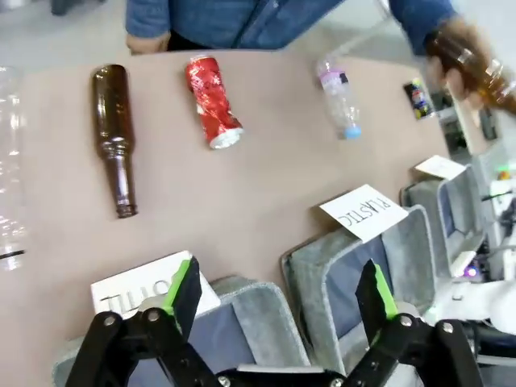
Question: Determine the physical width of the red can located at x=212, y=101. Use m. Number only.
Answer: 0.044

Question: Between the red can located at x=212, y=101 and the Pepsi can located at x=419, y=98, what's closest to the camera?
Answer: red can

